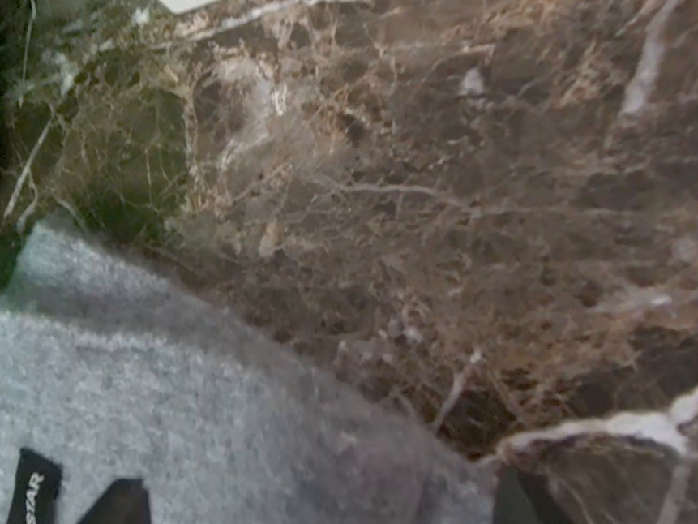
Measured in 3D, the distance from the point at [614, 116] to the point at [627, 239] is 34 mm.
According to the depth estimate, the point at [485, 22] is 174 mm from the camera.
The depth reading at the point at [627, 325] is 157 mm.
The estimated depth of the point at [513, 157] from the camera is 169 mm.
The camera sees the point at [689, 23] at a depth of 157 mm.
